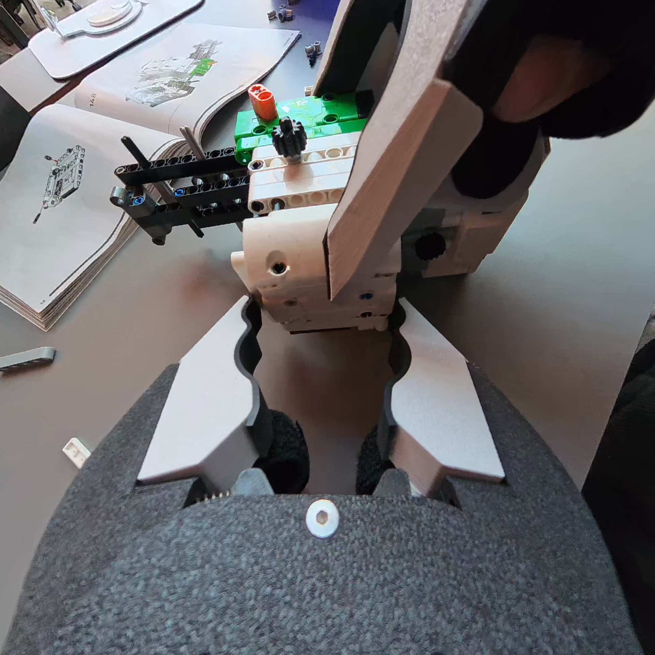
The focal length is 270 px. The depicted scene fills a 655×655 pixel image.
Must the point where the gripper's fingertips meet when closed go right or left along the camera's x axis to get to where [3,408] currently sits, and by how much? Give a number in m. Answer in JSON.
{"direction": "left", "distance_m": 0.213}

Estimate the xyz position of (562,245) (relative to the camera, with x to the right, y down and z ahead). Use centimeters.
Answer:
(14.5, -5.1, 16.9)

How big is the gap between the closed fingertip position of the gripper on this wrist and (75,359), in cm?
17.8

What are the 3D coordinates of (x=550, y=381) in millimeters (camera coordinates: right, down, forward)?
(116, 28, 142)

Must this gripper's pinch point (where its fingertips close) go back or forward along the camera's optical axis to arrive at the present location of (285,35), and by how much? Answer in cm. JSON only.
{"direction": "forward", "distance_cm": 14.8}

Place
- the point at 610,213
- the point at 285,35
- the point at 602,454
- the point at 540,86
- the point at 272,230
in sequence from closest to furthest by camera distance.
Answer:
the point at 540,86
the point at 272,230
the point at 602,454
the point at 610,213
the point at 285,35

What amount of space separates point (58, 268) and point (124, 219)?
6.2cm

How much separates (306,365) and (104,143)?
0.879 feet

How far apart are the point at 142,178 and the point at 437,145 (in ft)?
0.538

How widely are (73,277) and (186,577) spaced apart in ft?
0.797

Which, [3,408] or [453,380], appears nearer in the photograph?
[453,380]

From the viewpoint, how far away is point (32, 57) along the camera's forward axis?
374 millimetres

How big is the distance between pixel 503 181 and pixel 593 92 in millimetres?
24

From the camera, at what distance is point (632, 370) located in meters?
0.141

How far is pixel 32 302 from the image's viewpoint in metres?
0.199

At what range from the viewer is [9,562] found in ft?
0.476

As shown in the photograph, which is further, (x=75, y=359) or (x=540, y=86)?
(x=75, y=359)

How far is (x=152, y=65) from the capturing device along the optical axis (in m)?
0.300

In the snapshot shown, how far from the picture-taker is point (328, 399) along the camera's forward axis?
0.508 feet

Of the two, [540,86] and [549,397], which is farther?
[549,397]

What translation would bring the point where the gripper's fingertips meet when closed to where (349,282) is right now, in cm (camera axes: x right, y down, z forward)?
(0.8, -0.1, -5.9)

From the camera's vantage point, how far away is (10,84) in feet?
1.162

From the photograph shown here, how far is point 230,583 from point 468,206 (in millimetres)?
107

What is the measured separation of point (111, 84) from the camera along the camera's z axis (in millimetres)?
280

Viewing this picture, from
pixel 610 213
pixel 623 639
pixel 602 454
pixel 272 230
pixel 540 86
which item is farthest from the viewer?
pixel 610 213

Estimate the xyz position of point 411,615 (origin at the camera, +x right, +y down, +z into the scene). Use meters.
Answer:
(0.012, 0.041, 0.039)

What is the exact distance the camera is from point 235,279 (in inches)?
7.61
